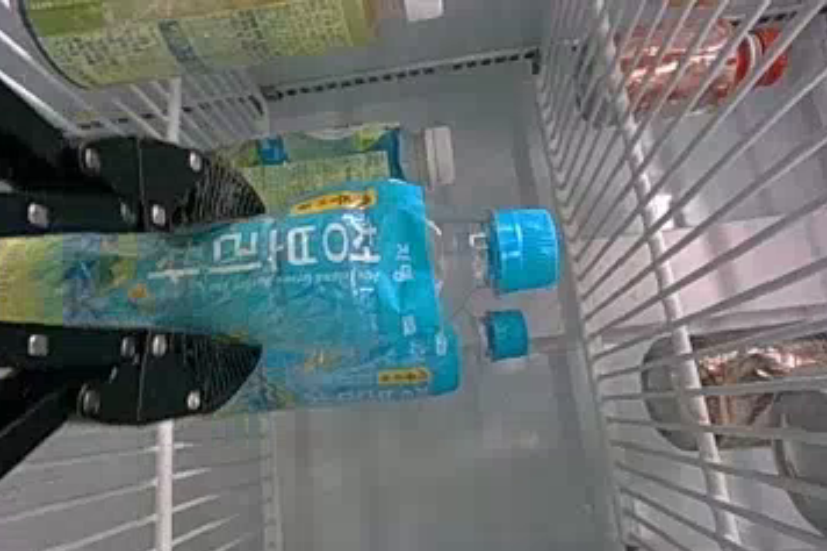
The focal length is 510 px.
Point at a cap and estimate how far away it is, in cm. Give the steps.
Location: (523, 245)
Opposite edges: (523, 210), (523, 289)
Size in the image = 289 - 210 = 79 px
Real size: about 2.7 cm
Depth = focal length * real size / size in the image = 510 * 2.7 / 79 = 17.4 cm
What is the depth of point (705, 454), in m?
0.241
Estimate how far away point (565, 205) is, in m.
0.453
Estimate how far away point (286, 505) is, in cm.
43.9
